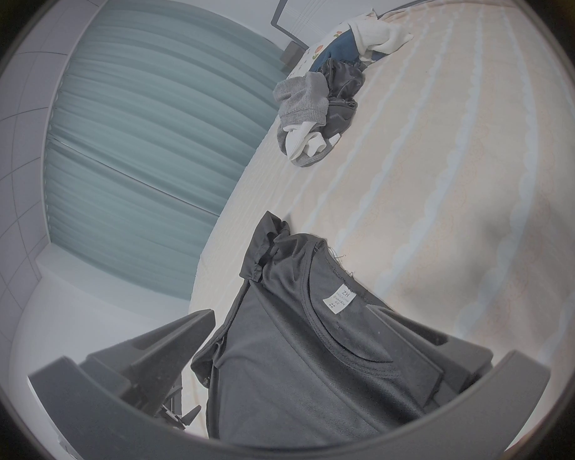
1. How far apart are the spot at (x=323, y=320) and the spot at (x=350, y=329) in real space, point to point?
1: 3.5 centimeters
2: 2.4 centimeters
1
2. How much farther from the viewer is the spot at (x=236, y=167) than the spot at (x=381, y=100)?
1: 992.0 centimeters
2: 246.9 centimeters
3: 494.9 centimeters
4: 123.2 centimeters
4
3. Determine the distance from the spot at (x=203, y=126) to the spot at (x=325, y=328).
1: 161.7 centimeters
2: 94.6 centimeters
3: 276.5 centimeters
1
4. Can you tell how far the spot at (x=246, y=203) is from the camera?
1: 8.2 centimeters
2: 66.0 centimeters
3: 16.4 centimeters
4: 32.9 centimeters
2
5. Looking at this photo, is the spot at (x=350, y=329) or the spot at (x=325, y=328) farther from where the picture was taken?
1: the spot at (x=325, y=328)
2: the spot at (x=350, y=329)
1
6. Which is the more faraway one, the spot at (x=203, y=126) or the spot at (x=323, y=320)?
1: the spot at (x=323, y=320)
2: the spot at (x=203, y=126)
2
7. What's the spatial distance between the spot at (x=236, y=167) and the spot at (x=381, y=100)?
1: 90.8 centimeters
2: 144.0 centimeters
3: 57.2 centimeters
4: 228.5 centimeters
2
